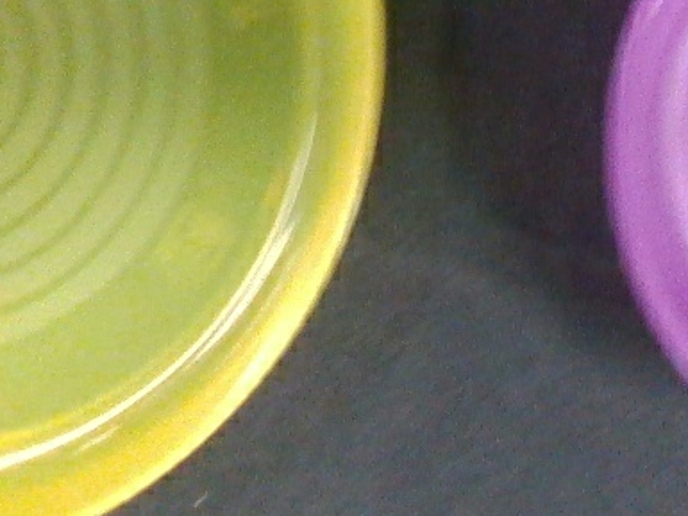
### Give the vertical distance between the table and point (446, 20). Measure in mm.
Its height is 0mm.

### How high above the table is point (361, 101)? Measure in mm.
It's 22mm up.

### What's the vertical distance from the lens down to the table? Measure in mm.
It's 220mm up.

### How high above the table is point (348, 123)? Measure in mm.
Its height is 19mm.

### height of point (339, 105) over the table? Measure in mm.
It's 18mm up.

